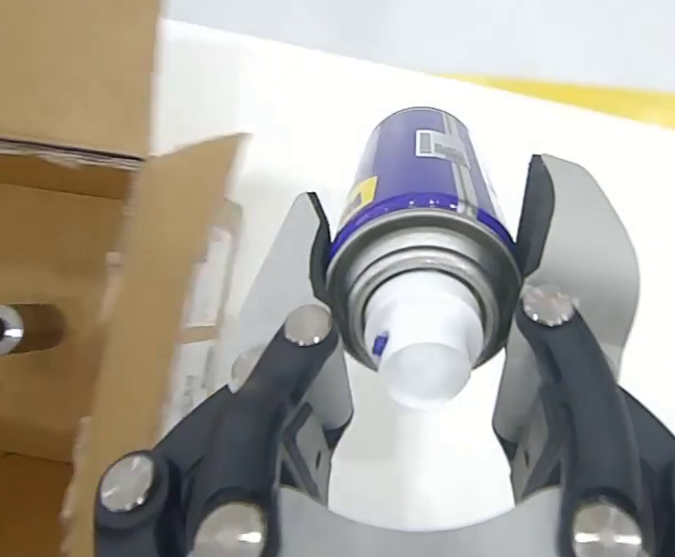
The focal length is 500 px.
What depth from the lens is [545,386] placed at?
0.078m

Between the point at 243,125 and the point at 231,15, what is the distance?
82.1 centimetres

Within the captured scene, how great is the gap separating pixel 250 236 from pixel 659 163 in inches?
14.42

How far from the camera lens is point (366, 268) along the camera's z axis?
0.101 metres

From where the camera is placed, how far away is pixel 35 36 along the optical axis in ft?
0.956

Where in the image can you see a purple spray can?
(416, 178)

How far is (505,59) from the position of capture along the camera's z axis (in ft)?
3.350

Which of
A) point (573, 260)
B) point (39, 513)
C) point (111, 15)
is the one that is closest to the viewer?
point (573, 260)

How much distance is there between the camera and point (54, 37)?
0.950ft

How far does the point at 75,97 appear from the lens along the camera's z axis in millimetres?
296

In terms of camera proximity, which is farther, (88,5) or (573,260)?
(88,5)

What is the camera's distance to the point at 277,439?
0.081 metres

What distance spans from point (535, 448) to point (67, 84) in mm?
309

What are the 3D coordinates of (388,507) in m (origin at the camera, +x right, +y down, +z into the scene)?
(0.041, 0.180, 0.440)

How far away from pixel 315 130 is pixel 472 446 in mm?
294

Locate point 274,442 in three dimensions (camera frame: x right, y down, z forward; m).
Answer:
(-0.009, 0.023, 0.080)

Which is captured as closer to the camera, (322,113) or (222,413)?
(222,413)

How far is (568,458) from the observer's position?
0.069 meters
